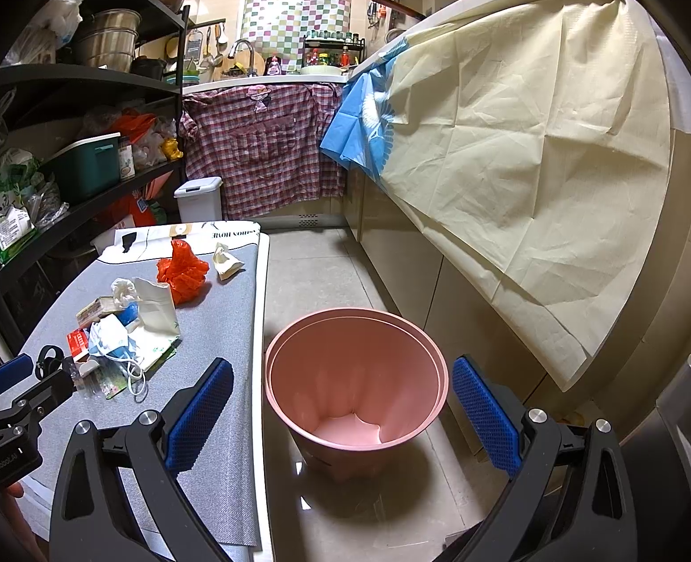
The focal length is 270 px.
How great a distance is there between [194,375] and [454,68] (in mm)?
550

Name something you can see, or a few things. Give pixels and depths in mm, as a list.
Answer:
- white lidded bin [199,199]: 1000 mm
- pink bin [356,381]: 512 mm
- crumpled beige paper [225,261]: 452 mm

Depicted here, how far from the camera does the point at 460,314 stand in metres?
0.44

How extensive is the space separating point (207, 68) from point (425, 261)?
6.072 ft

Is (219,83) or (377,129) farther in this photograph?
(219,83)

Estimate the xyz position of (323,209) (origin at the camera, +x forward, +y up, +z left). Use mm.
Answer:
(1409, 376, 114)

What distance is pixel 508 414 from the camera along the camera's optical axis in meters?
0.07

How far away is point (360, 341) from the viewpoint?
468 millimetres

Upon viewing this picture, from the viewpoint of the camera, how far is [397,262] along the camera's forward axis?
725 millimetres

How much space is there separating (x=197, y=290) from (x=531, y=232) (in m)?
0.45

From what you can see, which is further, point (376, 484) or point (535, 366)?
point (376, 484)

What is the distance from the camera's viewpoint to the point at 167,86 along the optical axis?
2.397 feet

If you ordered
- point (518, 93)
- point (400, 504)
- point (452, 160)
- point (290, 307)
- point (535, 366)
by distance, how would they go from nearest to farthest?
point (518, 93) → point (535, 366) → point (452, 160) → point (400, 504) → point (290, 307)

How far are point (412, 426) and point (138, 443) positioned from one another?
0.40 meters

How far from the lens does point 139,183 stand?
2.252 feet

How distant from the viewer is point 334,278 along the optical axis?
1058mm

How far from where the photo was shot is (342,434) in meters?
0.52

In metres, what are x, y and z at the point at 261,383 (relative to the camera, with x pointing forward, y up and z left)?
(0.275, -0.112, 0.092)
